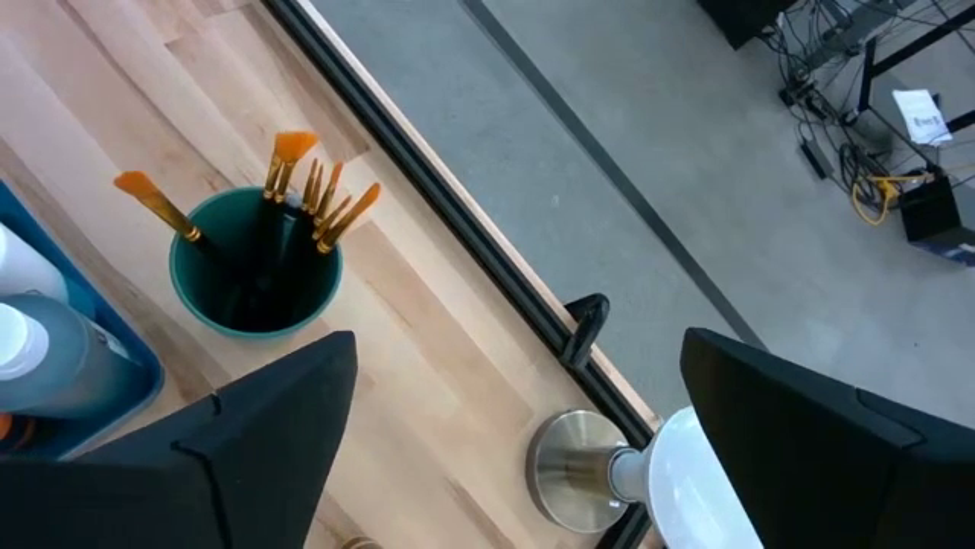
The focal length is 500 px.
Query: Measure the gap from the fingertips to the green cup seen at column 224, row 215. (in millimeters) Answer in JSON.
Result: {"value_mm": 238}
